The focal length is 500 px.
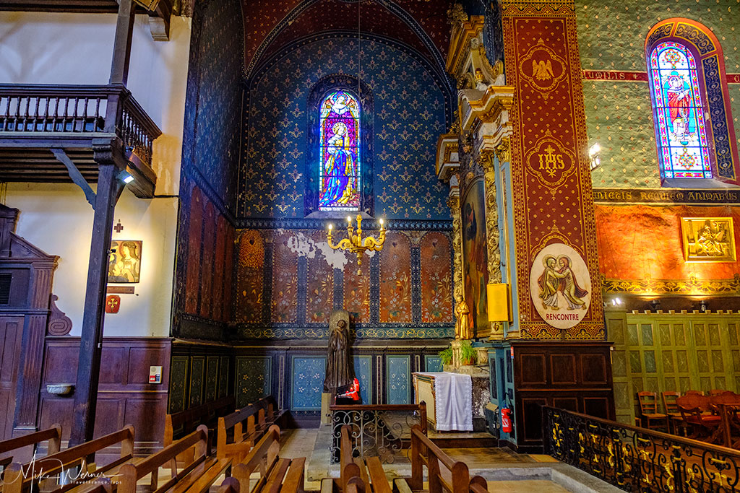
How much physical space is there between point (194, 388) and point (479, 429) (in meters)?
5.43

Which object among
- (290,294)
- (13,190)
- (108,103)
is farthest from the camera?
(290,294)

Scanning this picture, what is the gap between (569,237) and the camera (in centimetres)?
891

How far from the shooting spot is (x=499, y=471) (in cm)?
705

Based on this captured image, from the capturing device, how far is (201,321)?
10492 millimetres

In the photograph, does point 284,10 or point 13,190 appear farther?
point 284,10

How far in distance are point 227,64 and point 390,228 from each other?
5.86m

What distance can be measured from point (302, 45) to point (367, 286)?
23.9ft

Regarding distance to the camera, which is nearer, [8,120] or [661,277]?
[8,120]

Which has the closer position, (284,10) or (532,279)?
(532,279)

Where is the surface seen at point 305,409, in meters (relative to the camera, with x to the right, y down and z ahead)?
(-1.61, 4.06, 12.54)

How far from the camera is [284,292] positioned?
13.3 meters

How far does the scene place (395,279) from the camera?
533 inches

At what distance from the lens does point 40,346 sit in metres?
8.73

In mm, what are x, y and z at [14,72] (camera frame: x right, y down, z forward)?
(-6920, -3386, 9797)

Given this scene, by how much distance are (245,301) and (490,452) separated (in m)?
7.44

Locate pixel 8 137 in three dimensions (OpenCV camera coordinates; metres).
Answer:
(-5.45, -1.65, 7.60)

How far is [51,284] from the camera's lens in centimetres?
904

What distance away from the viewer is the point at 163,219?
29.2 ft

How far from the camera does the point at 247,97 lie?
14.1 meters

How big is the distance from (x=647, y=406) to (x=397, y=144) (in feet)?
29.0

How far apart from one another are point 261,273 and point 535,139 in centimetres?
768

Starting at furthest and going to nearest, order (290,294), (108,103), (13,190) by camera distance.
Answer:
(290,294) > (13,190) > (108,103)
